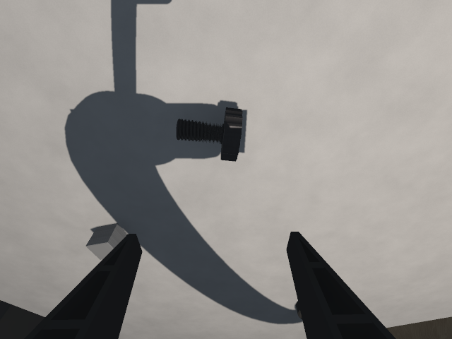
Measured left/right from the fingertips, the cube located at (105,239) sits 15.3 cm to the left.
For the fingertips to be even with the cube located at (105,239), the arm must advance 11.9 cm.
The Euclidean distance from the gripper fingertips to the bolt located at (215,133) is 10.9 cm.
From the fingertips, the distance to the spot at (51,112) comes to 21.8 cm.
